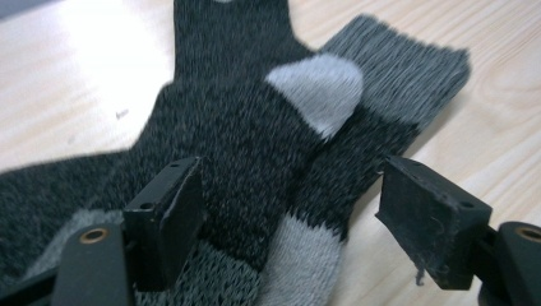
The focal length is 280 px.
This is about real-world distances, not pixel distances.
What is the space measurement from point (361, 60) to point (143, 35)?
15.8 cm

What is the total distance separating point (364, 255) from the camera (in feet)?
0.37

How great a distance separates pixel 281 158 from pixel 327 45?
0.318 ft

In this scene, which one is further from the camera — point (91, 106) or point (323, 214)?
point (91, 106)

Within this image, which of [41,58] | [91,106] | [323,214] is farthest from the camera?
[41,58]

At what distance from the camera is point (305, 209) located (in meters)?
0.10

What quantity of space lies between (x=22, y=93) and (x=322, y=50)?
198 mm

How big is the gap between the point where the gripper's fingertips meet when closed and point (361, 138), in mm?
38

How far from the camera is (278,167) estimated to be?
11.3cm

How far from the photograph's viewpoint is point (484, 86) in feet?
0.50

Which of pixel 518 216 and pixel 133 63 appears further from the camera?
pixel 133 63

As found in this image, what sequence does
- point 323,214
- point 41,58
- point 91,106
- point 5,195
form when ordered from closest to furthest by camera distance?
1. point 323,214
2. point 5,195
3. point 91,106
4. point 41,58

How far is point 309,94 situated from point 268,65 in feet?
0.12

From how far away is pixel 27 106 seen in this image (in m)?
0.17

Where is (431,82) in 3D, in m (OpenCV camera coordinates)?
(0.084, -0.037, 0.144)

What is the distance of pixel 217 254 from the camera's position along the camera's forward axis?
9.4 cm

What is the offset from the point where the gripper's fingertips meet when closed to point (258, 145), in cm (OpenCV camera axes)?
(-1.5, -1.1, 1.8)

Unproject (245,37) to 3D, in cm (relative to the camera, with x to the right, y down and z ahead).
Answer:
(-1.6, -7.5, 18.0)

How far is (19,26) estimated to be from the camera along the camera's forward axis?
0.23 meters

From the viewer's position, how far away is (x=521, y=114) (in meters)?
0.14

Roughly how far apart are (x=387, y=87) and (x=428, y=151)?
41 mm

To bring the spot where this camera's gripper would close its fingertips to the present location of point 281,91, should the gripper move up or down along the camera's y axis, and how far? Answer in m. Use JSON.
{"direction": "up", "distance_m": 0.039}

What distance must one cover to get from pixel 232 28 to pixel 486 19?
16.8 centimetres

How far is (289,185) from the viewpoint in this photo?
0.11 meters

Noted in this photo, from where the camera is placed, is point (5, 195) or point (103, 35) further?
point (103, 35)

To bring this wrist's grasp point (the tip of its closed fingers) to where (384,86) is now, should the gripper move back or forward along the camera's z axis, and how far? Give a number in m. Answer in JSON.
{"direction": "forward", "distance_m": 0.036}

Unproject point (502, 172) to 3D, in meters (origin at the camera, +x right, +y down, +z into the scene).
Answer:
(0.105, 0.009, 0.124)
